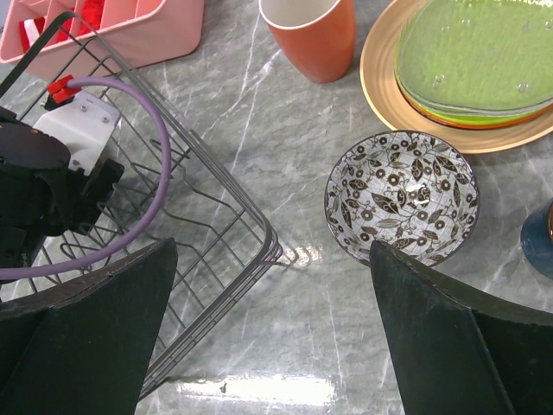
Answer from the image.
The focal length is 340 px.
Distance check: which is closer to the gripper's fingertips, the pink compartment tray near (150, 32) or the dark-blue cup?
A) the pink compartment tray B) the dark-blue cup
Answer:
B
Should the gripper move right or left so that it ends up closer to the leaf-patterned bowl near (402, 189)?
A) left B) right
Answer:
B
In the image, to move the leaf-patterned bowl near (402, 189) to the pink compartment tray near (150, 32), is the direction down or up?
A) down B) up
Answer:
B
